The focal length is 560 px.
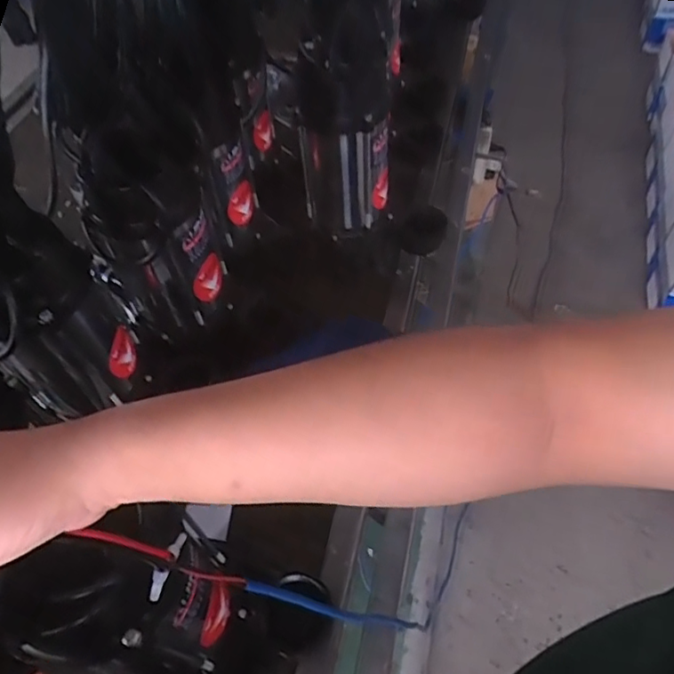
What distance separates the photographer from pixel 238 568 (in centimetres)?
57.9

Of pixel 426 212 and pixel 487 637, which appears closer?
pixel 426 212

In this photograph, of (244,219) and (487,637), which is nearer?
(244,219)

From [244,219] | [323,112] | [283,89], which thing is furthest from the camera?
[283,89]

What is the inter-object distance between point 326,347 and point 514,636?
955 mm

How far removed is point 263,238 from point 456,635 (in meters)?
1.047

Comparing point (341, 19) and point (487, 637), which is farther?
point (487, 637)

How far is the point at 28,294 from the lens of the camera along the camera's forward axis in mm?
522

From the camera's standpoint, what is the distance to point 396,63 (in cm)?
112.4

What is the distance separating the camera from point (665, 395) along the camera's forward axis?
0.909 ft

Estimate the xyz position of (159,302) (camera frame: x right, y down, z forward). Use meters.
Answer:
(-0.235, -0.045, 0.746)

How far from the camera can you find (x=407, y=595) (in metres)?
1.382

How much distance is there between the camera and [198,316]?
2.476ft

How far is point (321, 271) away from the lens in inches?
36.07

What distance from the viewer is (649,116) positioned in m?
2.253

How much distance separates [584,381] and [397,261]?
65.2cm

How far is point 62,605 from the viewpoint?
0.334 metres

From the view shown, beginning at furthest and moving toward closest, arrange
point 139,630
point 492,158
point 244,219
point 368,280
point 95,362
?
point 492,158, point 368,280, point 244,219, point 95,362, point 139,630

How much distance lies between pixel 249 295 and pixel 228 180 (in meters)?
0.162

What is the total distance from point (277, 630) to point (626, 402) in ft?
1.509

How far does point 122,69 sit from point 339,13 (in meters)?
0.314

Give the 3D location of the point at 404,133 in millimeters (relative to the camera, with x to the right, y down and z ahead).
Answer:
(124, -374, 1039)

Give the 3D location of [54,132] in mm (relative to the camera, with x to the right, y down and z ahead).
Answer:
(-299, -217, 597)
